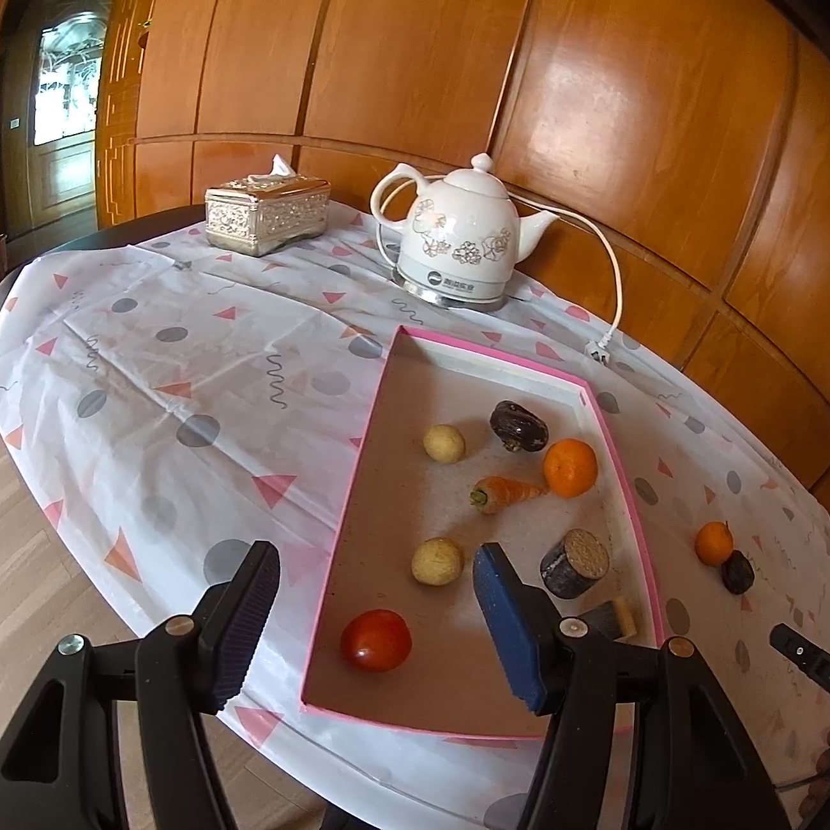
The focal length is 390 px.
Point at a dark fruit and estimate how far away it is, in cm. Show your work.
Position in the image: (521, 430)
Edges: (507, 448), (529, 411)
Size in pixels = √((529 - 507)² + (448 - 411)²) = 43 px
Actual size ≈ 3.1 cm
Distance from the camera = focal length · actual size / size in pixels = 390 · 3.1 / 43 = 28.1 cm
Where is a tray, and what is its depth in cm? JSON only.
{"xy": [450, 687], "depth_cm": 15.6}
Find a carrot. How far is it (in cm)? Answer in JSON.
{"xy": [493, 494], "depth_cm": 22.2}
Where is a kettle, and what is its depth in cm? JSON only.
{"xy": [465, 234], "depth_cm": 38.7}
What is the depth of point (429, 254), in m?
0.417
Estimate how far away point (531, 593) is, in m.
0.087
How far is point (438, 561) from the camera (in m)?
0.182
